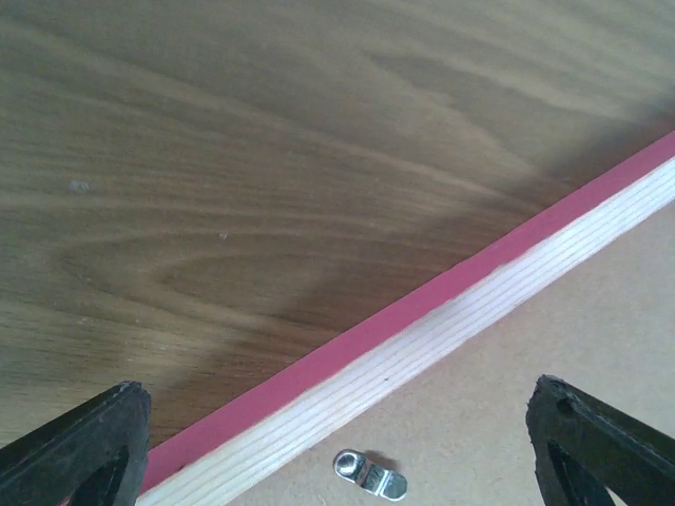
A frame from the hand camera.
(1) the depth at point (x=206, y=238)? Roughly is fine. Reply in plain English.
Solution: The estimated depth of point (x=206, y=238) from the camera is 11 cm.
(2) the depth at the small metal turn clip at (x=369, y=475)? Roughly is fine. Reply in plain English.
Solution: The estimated depth of the small metal turn clip at (x=369, y=475) from the camera is 13 cm.
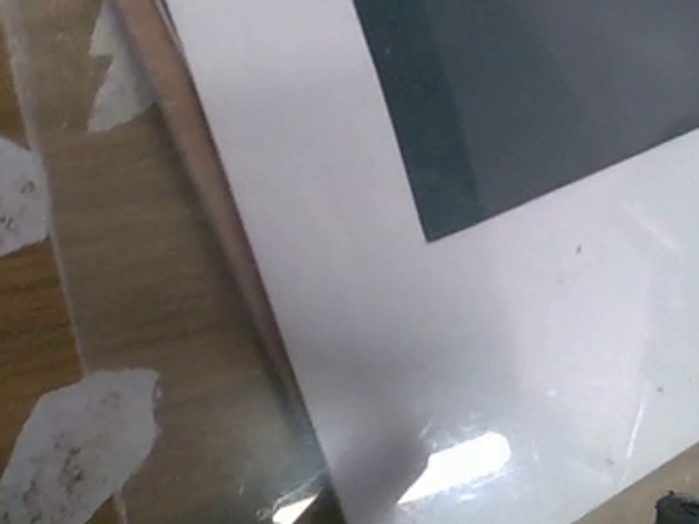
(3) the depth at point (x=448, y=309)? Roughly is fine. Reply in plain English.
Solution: The estimated depth of point (x=448, y=309) from the camera is 12 cm.
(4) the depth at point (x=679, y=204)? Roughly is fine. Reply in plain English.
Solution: The estimated depth of point (x=679, y=204) from the camera is 14 cm.
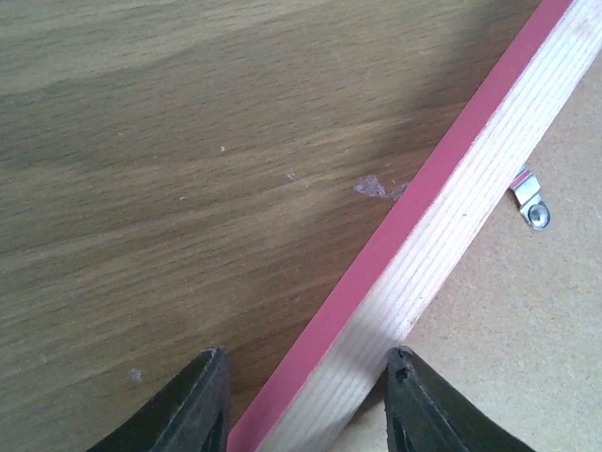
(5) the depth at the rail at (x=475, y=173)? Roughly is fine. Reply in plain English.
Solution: The estimated depth of the rail at (x=475, y=173) from the camera is 10 cm.
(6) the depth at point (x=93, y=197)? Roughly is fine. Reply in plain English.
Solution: The estimated depth of point (x=93, y=197) from the camera is 9 cm.
